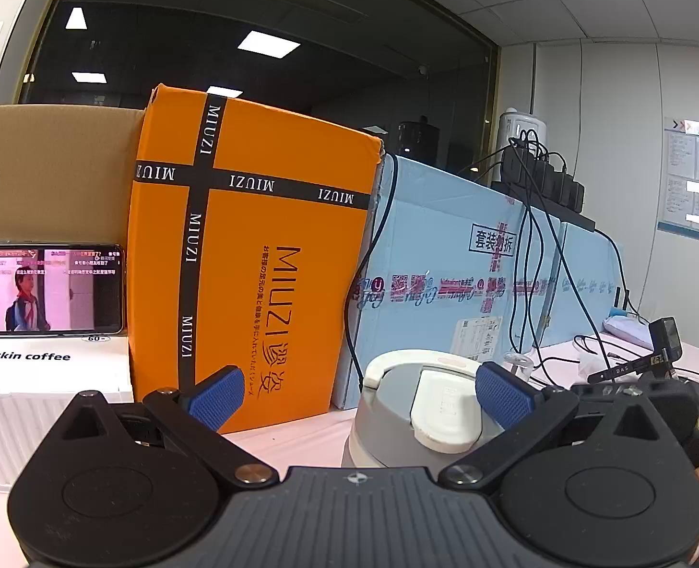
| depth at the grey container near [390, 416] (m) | 0.129 |
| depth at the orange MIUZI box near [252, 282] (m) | 0.281 |
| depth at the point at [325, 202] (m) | 0.300 |
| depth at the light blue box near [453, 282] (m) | 0.449 |
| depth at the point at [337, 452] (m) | 0.315 |
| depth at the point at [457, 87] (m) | 2.952 |
